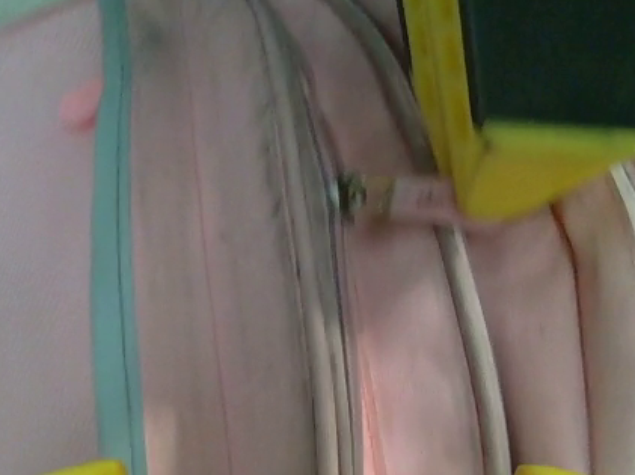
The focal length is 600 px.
(1) Need depth of the spot at [573, 422] from the camera. A rough figure will do.
Solution: 13 cm
(2) Need depth of the spot at [183, 207] from the camera. A rough figure will do.
Solution: 14 cm
(3) Need depth of the spot at [447, 296] from the camera. A rough figure will do.
Solution: 14 cm
(4) Need depth of the spot at [264, 451] from the camera. A rough figure will do.
Solution: 12 cm
(5) Need depth of the spot at [202, 459] from the camera. A rough figure will do.
Solution: 12 cm
